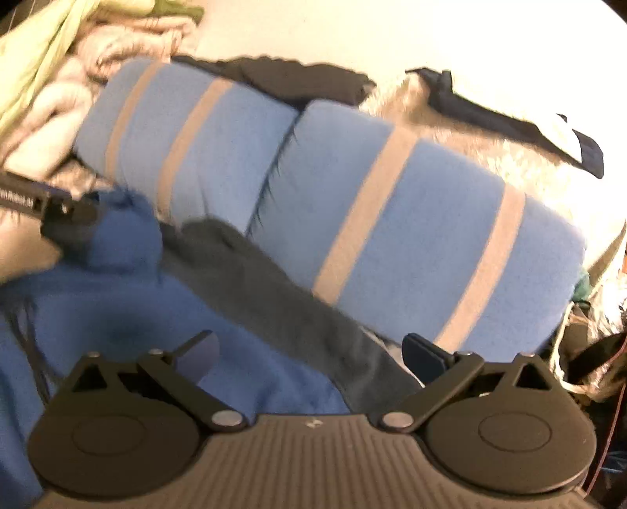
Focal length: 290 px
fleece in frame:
Yes.
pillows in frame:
Yes.
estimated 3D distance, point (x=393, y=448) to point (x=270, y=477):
2.4 centimetres.
